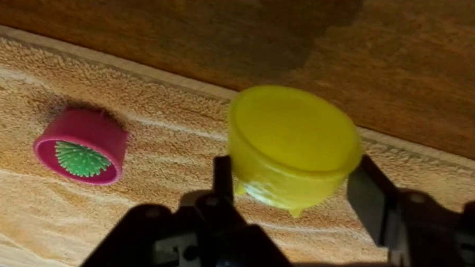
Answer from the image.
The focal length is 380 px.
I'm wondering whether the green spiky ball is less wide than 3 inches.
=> yes
